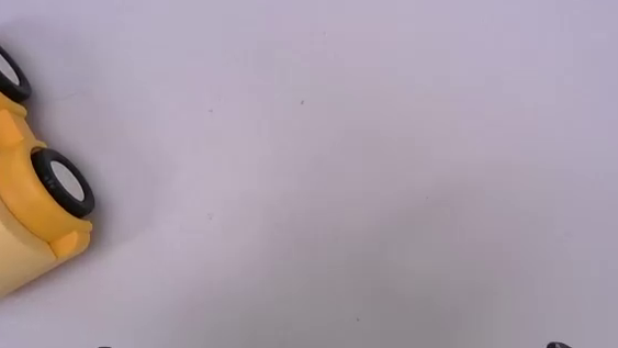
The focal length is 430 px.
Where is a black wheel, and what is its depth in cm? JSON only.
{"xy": [62, 179], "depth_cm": 14.4}
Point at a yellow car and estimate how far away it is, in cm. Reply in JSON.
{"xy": [35, 201], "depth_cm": 13.2}
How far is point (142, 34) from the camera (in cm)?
16.8
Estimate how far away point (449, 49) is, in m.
0.179
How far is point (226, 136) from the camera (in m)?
0.169
